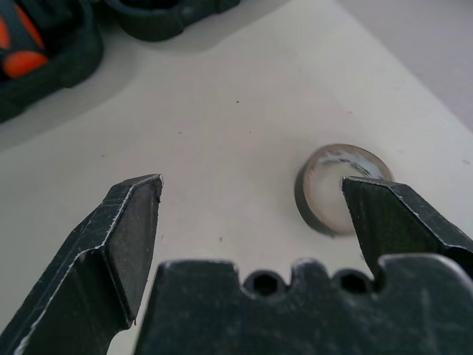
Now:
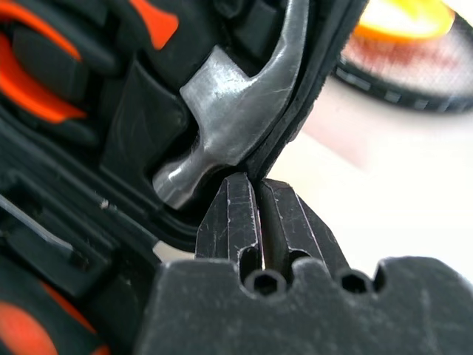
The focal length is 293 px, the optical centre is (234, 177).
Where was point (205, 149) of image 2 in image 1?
out of view
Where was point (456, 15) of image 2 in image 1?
out of view
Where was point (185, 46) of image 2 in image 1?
out of view
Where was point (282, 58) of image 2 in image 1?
out of view
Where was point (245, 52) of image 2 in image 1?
out of view
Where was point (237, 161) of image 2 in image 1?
out of view
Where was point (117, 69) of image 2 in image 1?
out of view
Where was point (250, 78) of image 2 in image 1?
out of view
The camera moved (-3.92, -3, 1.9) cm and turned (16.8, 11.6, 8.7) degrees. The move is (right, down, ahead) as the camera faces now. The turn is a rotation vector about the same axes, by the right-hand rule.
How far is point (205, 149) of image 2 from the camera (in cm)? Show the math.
In image 1: out of view, so can't triangulate
Depth by eye ≈ 9.8 cm
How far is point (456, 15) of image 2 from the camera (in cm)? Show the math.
In image 1: out of view, so can't triangulate
Depth by eye ≈ 34.4 cm
